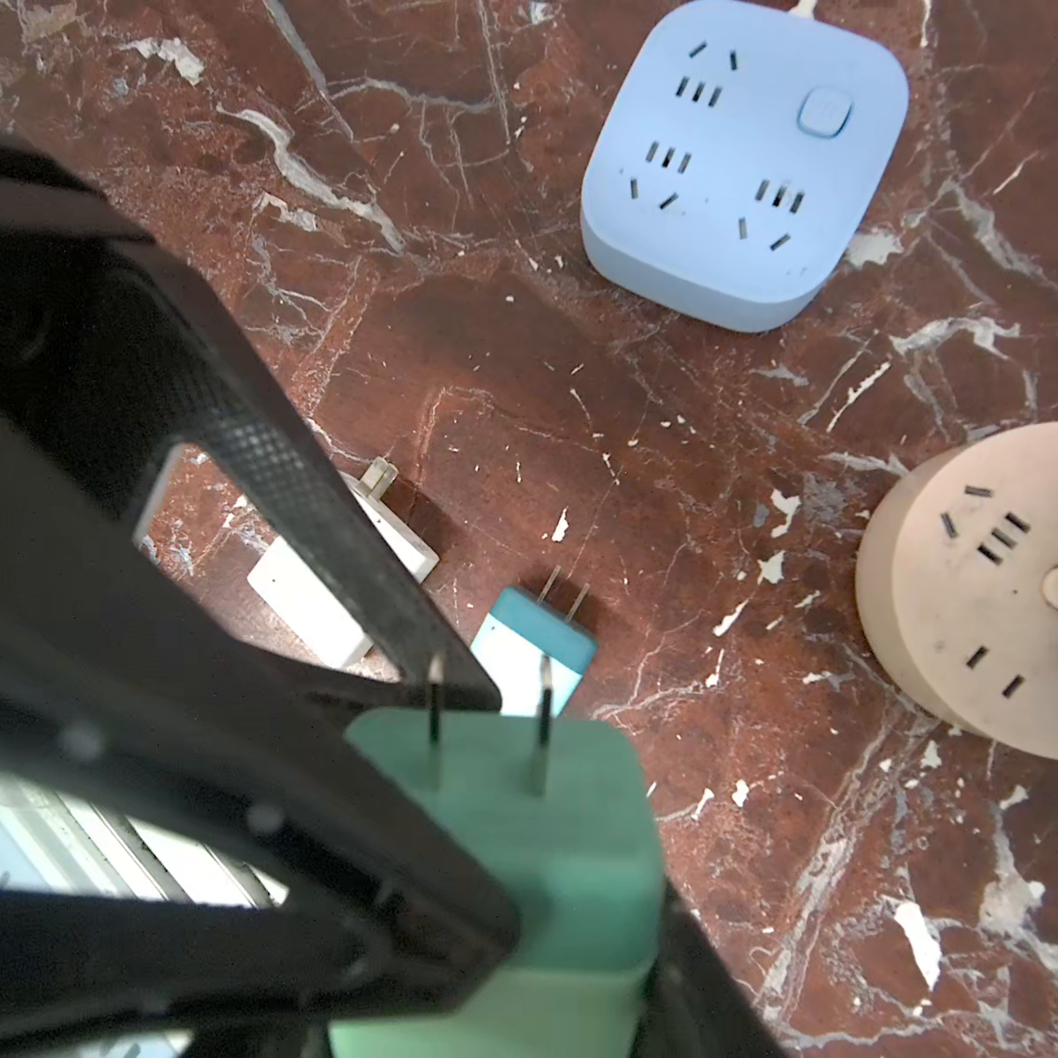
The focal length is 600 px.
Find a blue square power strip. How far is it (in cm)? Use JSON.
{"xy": [742, 166], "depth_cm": 21.6}
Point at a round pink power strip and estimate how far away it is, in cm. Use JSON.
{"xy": [976, 596], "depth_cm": 19.3}
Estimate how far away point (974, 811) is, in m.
0.214
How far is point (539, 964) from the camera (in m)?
0.066
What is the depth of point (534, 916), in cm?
6.4
